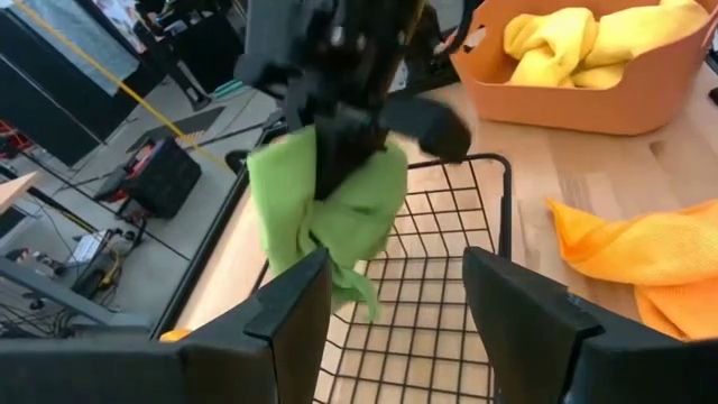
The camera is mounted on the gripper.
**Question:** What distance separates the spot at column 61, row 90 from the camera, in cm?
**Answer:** Roughly 442.3 centimeters

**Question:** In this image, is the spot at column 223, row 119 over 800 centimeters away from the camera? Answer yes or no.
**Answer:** No

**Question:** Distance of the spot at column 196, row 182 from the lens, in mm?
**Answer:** Roughly 3447 millimeters

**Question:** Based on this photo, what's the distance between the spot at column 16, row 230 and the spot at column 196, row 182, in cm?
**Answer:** Roughly 173.4 centimeters

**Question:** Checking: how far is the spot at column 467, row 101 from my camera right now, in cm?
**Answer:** Roughly 62.5 centimeters

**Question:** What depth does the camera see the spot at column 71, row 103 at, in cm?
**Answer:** Roughly 451.2 centimeters

